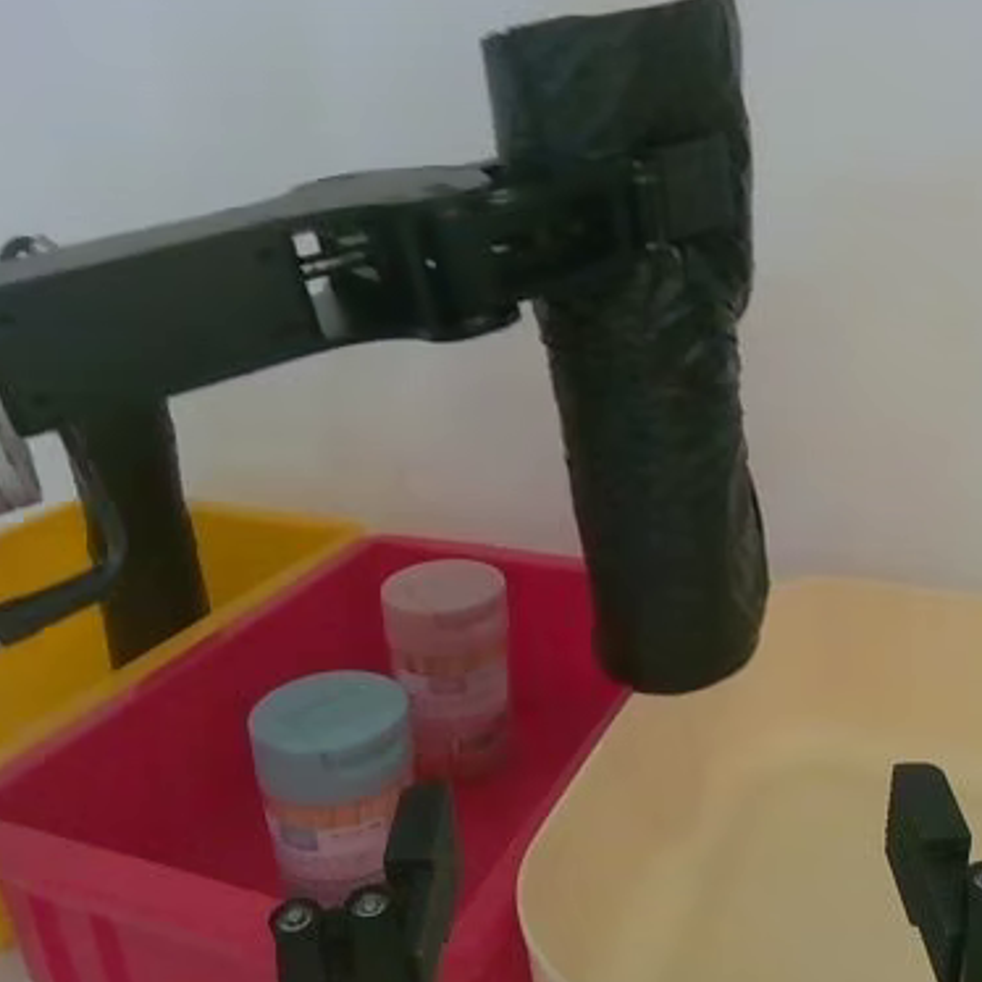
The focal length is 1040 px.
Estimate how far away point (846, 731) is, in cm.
43.7
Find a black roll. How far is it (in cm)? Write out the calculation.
Position in the image: (641, 342)
Edges: (607, 17), (714, 680)
Size in the image = sqrt((714 - 607)**2 + (680 - 17)**2) = 672 px
Actual size ~ 14.8 cm
Distance from the camera = focal length * actual size / size in the image = 1040 * 14.8 / 672 = 22.9 cm
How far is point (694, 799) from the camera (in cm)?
39.6
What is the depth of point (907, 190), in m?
0.410
